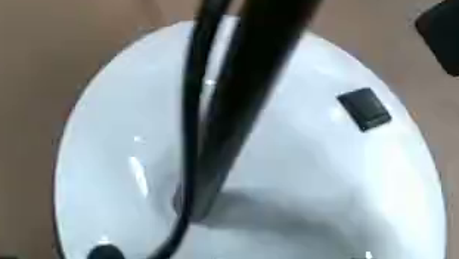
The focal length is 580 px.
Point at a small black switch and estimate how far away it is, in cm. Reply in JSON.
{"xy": [365, 107], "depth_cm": 22.2}
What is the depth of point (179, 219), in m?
0.150
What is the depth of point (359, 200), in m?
0.204
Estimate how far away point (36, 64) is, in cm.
21.4
